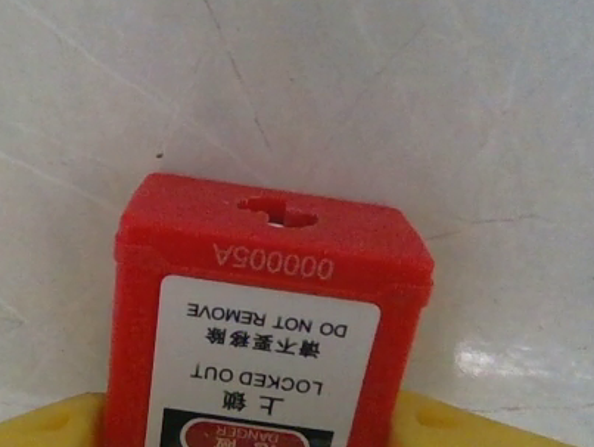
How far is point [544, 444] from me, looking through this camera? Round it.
8 centimeters
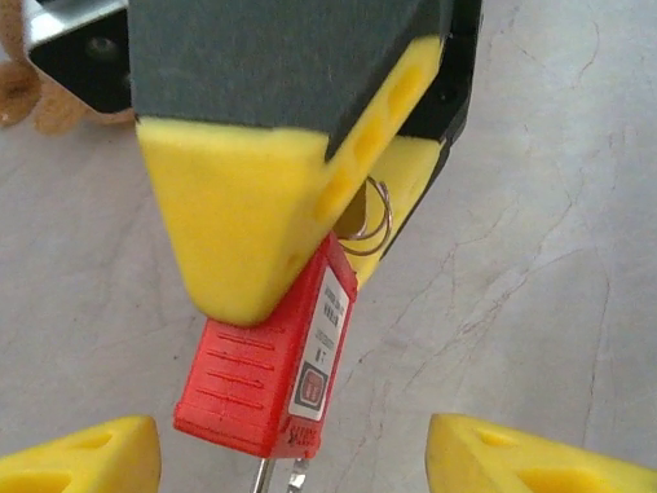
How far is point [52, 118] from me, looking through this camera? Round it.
35 centimeters
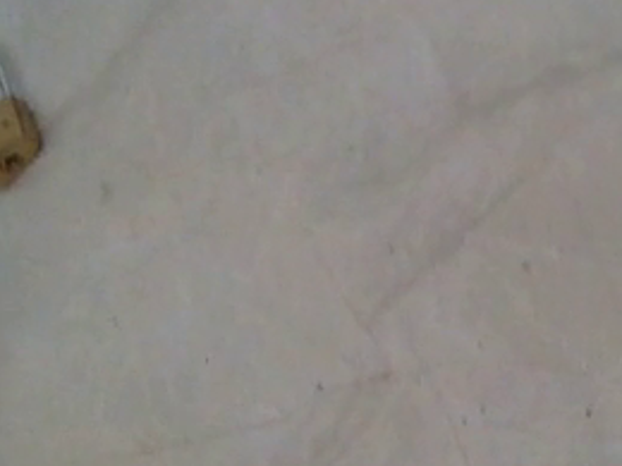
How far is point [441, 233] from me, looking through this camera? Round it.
27 centimeters
